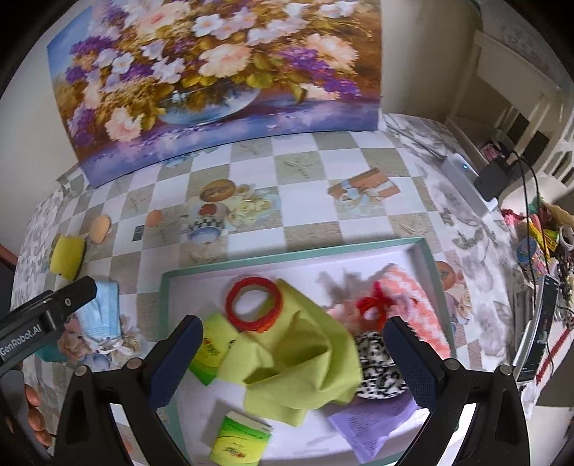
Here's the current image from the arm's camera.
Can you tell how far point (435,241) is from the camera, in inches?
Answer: 9.5 in
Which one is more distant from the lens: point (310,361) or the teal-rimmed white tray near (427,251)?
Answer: The teal-rimmed white tray near (427,251)
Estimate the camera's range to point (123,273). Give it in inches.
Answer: 9.5 in
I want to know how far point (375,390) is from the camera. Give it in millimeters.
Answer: 144 mm
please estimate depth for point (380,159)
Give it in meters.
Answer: 0.294 m
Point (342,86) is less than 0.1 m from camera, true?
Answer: No
